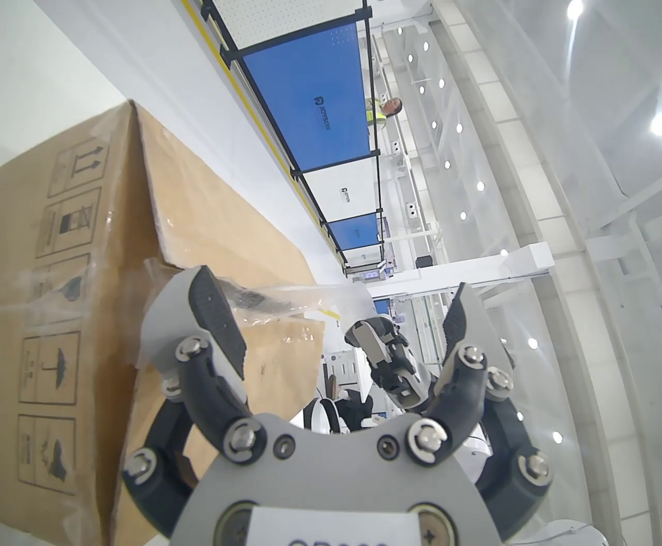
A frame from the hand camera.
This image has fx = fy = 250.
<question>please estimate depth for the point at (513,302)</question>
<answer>Maybe 549 cm.</answer>
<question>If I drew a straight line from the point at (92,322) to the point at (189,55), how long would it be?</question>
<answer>I'd say 208 cm.</answer>
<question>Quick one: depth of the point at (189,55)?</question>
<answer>144 cm, roughly.</answer>
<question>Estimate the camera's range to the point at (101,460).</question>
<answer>The depth is 9 cm.</answer>
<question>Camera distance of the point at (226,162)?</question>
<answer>Around 175 cm.</answer>
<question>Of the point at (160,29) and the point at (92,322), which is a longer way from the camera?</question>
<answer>I think the point at (160,29).</answer>
